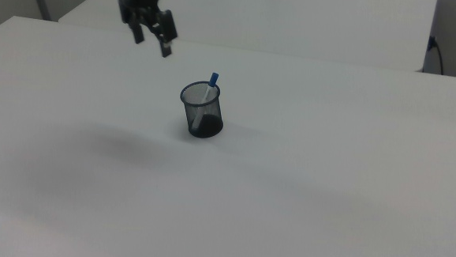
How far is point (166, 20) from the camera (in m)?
0.90
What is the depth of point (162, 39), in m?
0.93
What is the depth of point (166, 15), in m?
0.90
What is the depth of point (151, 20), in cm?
92.6
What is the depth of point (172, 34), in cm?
92.3
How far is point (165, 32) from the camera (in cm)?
90.6
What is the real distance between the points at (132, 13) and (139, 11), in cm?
1.7
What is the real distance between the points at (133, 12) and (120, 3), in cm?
5.5
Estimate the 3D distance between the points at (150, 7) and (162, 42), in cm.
7.3
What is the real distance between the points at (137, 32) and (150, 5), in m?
0.12
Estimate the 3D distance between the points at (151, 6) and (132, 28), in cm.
11.0
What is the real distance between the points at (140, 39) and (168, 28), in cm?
13.3
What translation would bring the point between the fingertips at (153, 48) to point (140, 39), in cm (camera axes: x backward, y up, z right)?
-2.4, 2.0, -3.1
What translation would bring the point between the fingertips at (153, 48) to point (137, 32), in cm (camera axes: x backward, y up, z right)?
-1.3, 3.4, -3.5
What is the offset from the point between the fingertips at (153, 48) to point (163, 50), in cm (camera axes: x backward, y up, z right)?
4.7, -0.5, 2.5
